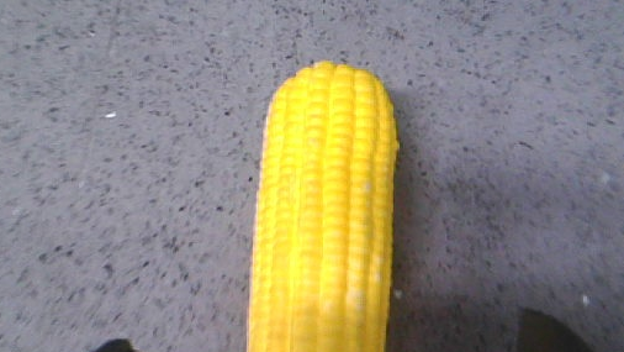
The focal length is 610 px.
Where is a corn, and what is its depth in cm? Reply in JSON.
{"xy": [322, 246], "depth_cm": 20.1}
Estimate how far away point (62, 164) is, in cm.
25.8
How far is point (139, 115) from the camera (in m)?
0.264
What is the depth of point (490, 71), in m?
0.269
